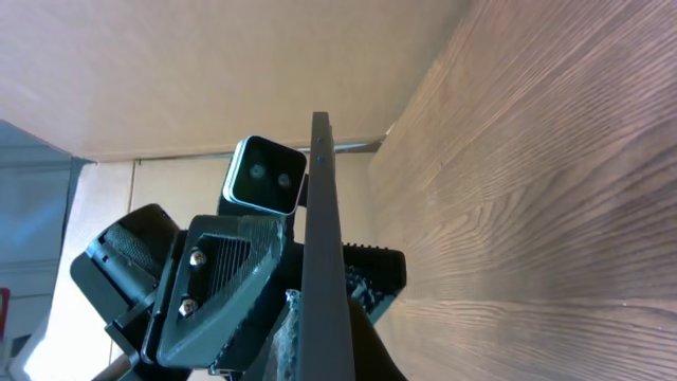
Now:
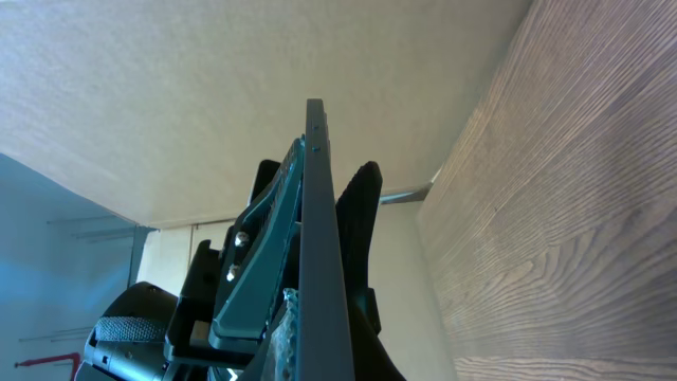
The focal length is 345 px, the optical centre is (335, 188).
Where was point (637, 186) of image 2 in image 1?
[566, 148]
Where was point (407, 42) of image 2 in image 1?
out of view
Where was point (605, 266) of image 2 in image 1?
[528, 220]
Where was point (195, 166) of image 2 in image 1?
[135, 94]
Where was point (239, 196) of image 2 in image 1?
[186, 133]
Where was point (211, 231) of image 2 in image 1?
[154, 167]
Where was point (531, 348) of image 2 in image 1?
[457, 292]
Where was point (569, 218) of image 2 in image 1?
[505, 175]
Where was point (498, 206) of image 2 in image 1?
[444, 161]
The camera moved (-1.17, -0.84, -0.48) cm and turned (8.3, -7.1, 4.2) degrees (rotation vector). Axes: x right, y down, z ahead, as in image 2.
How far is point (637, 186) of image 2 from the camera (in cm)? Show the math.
Same point in image 1: (566, 148)
Lens distortion: small
Without the rotation = (566, 148) rotated by (-8.3, 7.1, -4.2) degrees = (629, 177)
Disparity in y = 177 - 186 = -9 px, too small to triangulate
Estimated depth: about 29.7 cm
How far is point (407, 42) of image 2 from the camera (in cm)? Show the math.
Same point in image 1: out of view, so can't triangulate
Estimated depth: about 42.8 cm
